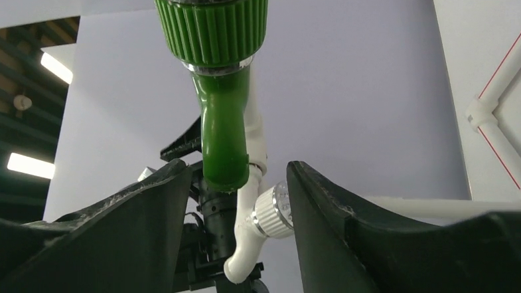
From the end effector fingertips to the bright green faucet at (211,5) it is 3.4 in.
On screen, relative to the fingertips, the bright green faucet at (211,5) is higher.
